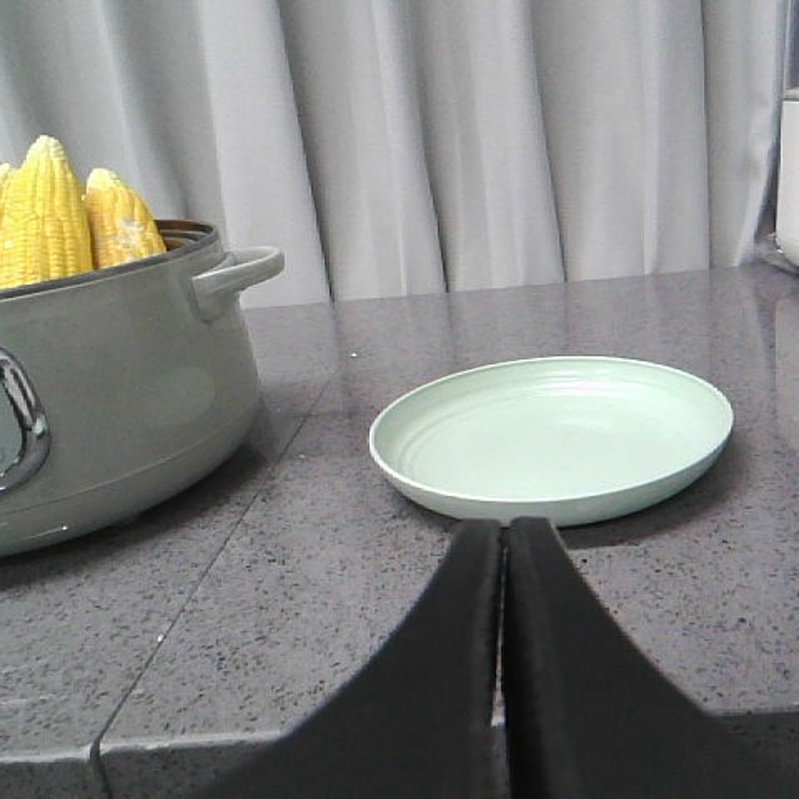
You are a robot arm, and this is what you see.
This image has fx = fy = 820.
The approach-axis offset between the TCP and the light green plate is 328 mm.
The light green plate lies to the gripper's right.
